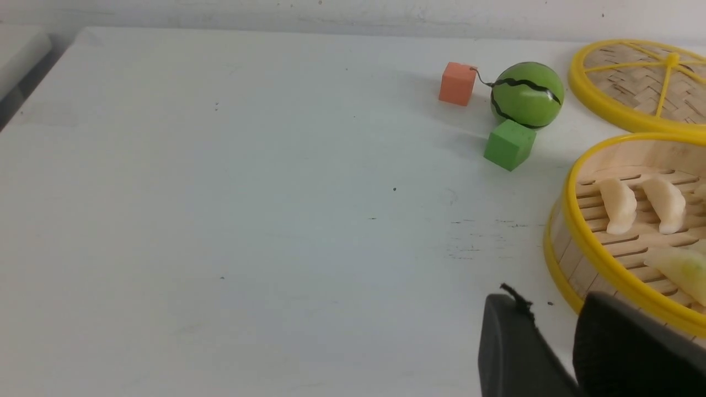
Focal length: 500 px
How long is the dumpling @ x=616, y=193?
close to 5.0 cm
